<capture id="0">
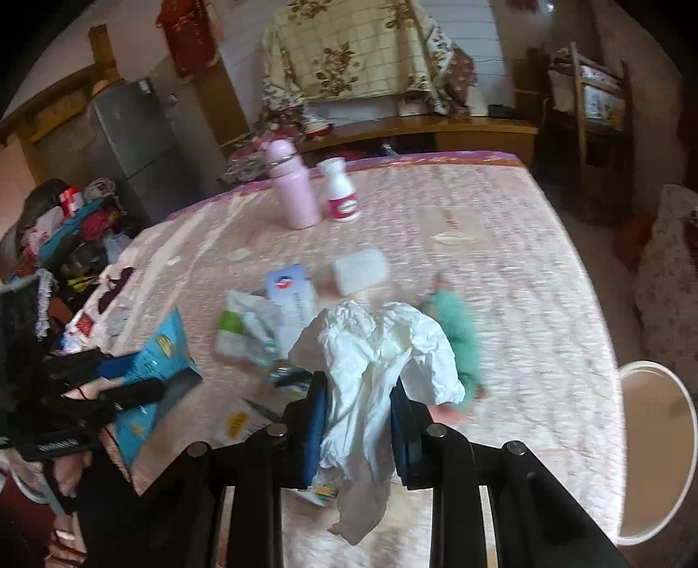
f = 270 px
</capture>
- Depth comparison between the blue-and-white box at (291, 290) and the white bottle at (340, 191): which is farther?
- the white bottle
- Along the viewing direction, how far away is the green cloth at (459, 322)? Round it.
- ~21 centimeters
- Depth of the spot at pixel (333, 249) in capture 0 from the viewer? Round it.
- ~40 centimeters
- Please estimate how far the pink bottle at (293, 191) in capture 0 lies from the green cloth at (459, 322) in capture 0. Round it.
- ~35 centimeters
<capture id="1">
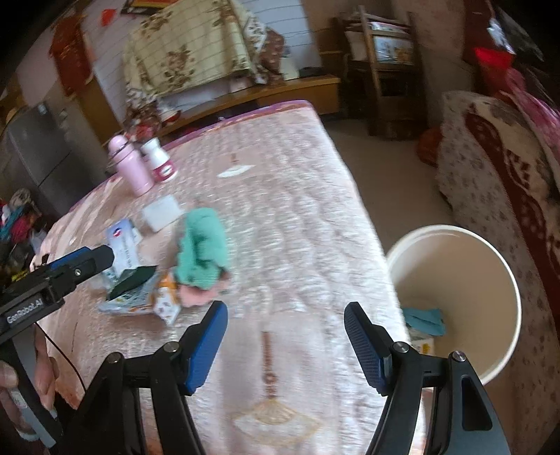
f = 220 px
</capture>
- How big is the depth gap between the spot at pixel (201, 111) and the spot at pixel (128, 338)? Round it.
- ~100 centimeters
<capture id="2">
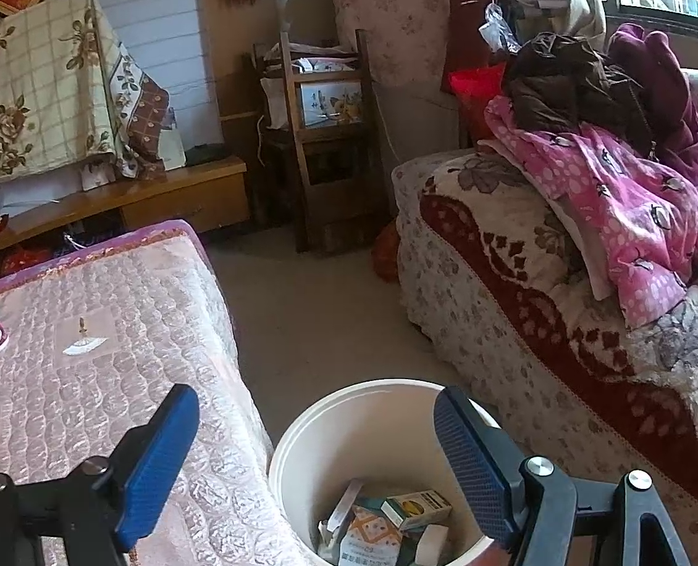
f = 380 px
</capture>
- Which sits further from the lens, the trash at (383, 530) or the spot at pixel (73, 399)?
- the trash at (383, 530)
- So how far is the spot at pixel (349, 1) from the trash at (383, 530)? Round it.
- ~182 centimeters
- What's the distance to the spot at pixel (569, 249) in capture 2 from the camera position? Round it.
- ~59 centimeters
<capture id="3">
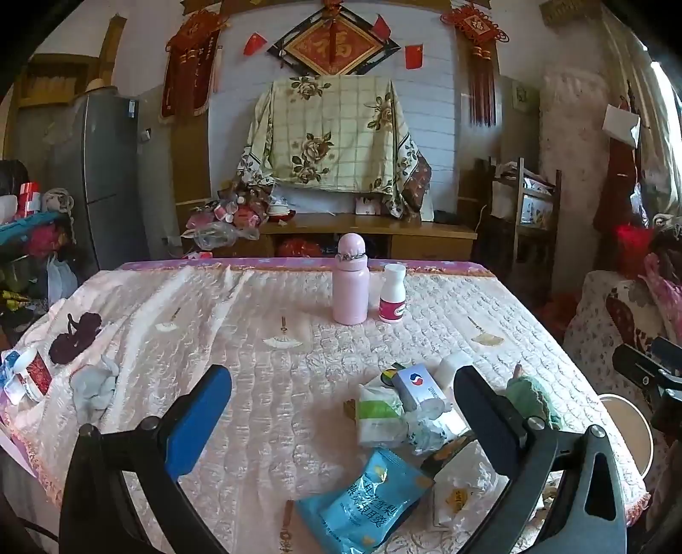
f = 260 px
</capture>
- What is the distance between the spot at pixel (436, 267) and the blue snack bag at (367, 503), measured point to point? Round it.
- ~70 centimeters
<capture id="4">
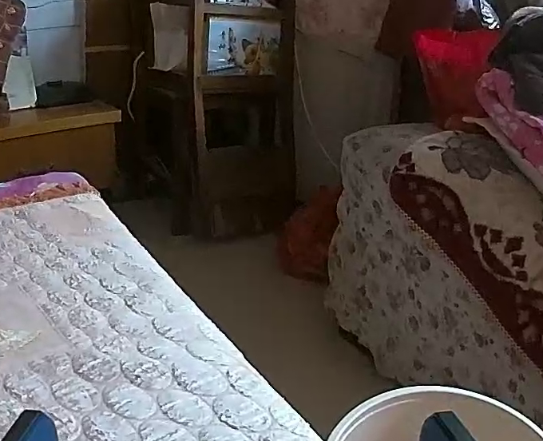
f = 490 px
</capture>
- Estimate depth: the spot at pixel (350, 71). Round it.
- ~166 centimeters
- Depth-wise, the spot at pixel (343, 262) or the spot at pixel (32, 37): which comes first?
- the spot at pixel (343, 262)
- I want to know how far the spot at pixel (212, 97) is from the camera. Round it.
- ~148 centimeters
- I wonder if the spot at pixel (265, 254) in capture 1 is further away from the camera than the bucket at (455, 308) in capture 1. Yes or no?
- no
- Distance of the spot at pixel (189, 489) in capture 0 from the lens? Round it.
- ~5 centimeters
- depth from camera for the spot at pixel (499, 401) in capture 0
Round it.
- ~19 centimeters
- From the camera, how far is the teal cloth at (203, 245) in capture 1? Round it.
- ~22 centimeters
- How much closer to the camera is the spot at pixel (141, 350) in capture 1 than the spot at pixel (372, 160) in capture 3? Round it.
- 124 centimeters
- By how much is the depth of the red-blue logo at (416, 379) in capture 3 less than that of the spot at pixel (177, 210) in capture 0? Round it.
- 127 centimeters
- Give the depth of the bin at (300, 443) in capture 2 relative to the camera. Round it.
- ~42 centimeters
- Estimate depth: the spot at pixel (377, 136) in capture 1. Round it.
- ~119 centimeters
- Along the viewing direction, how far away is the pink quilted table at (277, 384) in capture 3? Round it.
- ~36 centimeters
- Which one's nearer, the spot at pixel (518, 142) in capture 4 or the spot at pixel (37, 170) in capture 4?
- the spot at pixel (518, 142) in capture 4
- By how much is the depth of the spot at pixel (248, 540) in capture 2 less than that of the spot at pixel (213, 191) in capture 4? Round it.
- 127 centimeters
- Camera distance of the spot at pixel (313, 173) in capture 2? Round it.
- ~151 centimeters
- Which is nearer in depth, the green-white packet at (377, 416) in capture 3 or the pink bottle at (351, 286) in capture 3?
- the green-white packet
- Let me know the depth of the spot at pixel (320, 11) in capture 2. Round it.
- ~156 centimeters
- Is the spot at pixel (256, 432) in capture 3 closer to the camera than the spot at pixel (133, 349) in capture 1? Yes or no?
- no
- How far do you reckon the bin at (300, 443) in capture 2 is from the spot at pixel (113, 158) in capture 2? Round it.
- ~155 centimeters
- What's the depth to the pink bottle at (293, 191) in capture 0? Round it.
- ~42 centimeters
